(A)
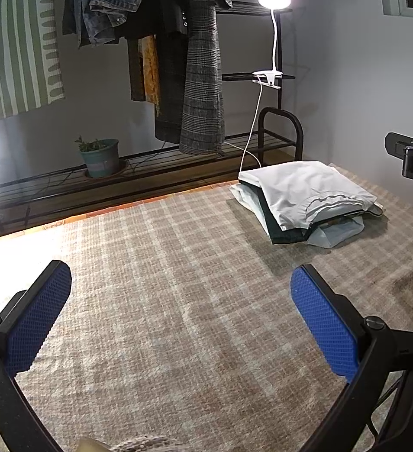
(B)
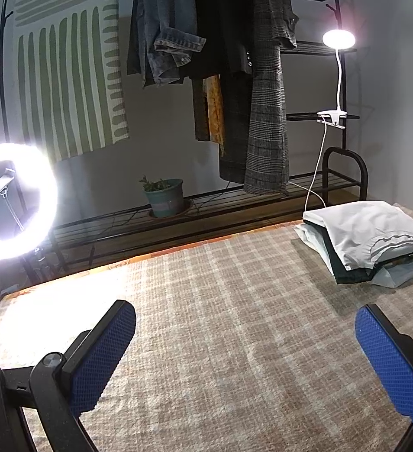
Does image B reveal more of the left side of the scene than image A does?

yes

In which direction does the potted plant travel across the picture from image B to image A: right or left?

left

